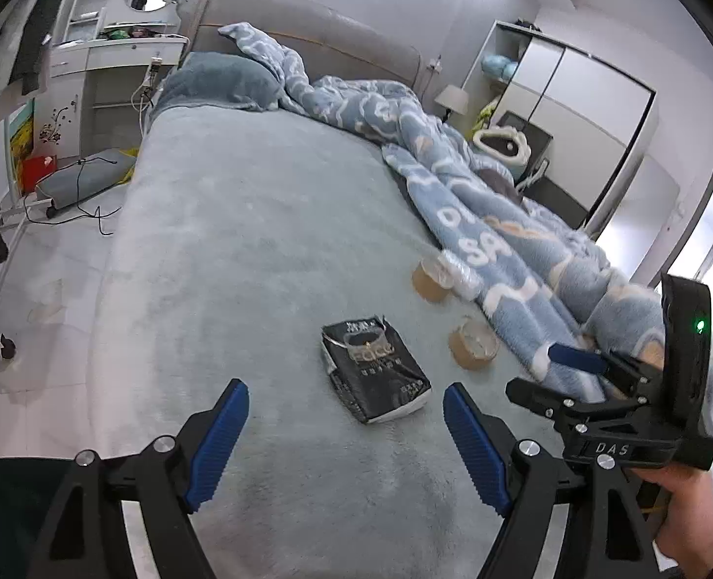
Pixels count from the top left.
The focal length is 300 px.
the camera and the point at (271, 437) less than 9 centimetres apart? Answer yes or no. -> no
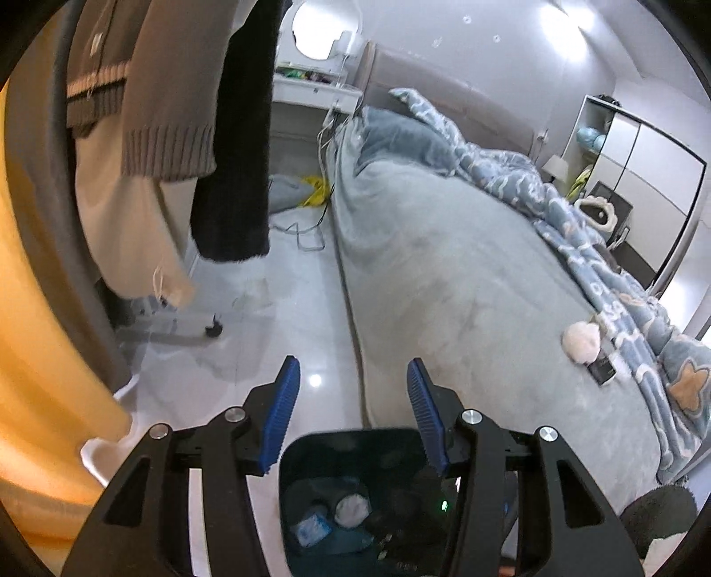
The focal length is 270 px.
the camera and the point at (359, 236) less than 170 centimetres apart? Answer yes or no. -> yes
